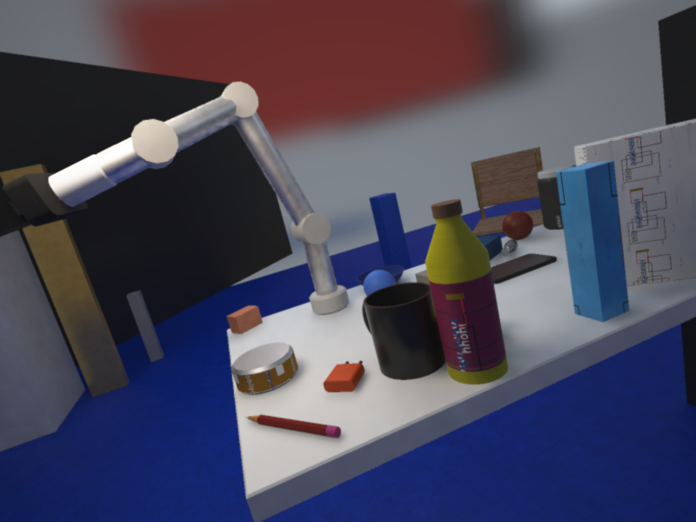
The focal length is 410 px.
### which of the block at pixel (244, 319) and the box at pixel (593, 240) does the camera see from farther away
block

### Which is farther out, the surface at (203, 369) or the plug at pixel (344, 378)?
surface at (203, 369)

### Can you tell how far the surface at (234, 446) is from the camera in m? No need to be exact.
1.70

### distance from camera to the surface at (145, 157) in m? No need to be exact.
0.52

